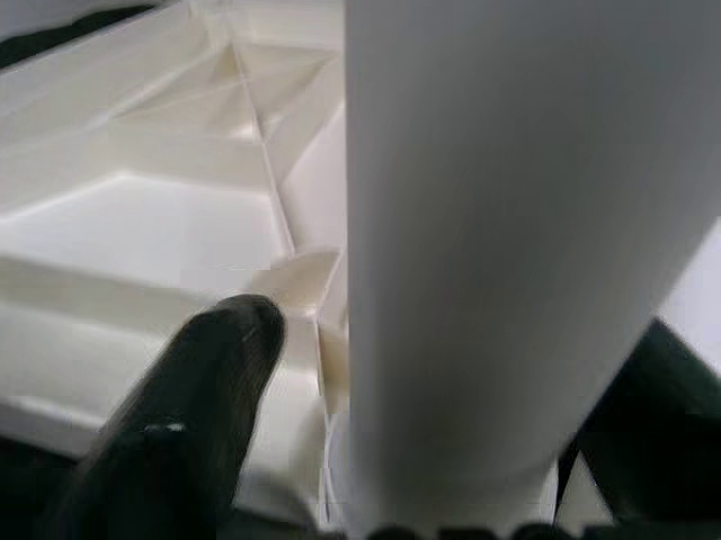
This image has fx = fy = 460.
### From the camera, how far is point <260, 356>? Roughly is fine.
3 inches

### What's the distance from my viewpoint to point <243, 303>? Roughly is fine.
3 inches

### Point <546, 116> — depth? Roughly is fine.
2 inches

